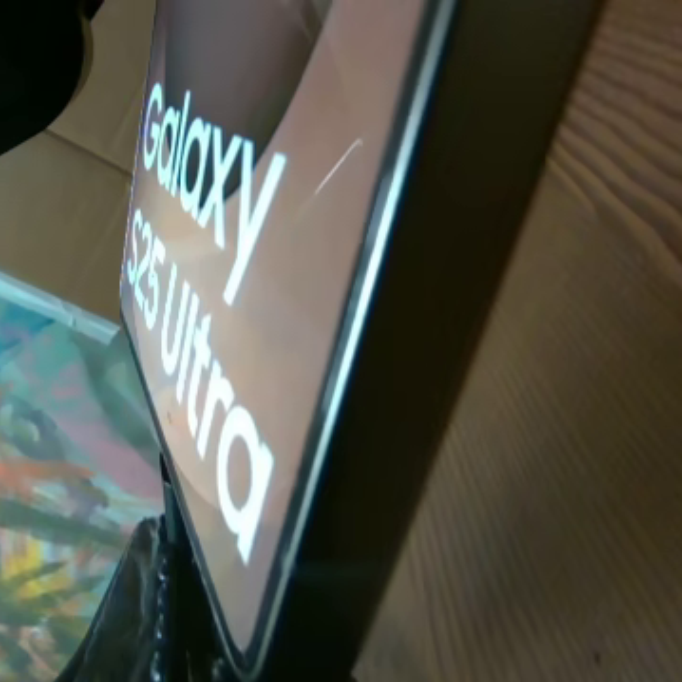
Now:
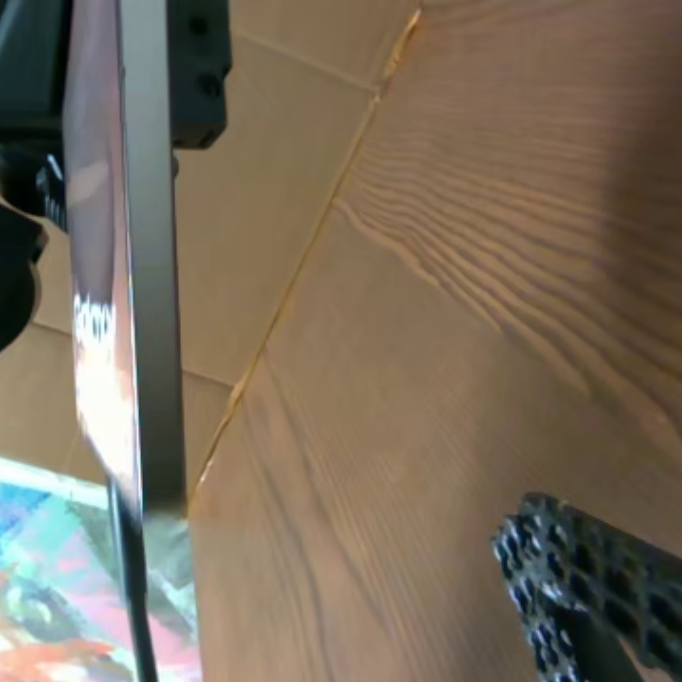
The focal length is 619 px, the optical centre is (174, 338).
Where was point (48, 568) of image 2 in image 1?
[42, 392]
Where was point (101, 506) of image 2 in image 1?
[103, 340]
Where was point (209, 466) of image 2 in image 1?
hidden
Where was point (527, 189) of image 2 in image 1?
[675, 49]
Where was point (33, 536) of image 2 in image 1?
[31, 359]
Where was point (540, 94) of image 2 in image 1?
out of view
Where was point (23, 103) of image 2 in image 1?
moved
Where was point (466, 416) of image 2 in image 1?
[528, 301]
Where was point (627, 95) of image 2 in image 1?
out of view
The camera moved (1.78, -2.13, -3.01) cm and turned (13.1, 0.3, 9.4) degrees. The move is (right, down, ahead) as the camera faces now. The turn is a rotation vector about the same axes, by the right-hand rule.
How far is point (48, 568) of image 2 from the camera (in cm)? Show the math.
Match in image 1: (42, 392)
Lens distortion: small
Corrected for the turn = (42, 392) rotated by (-13.1, -0.3, -9.4) degrees = (55, 562)
Shift in x = 55 - 48 = 7 px, too small to triangulate
Depth by eye: about 92.3 cm
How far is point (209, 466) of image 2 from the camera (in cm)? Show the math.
Match in image 1: hidden, so can't triangulate
Depth by eye: about 83.3 cm
